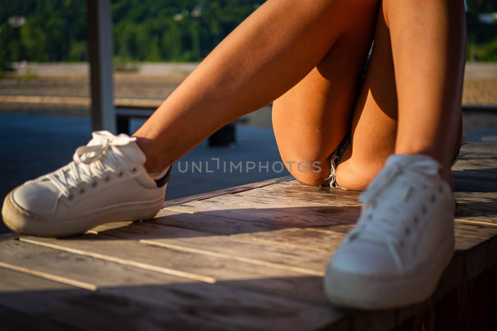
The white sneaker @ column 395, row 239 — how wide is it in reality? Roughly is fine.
I'd say 5 in.
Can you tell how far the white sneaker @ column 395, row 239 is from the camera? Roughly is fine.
I'd estimate 37 in.
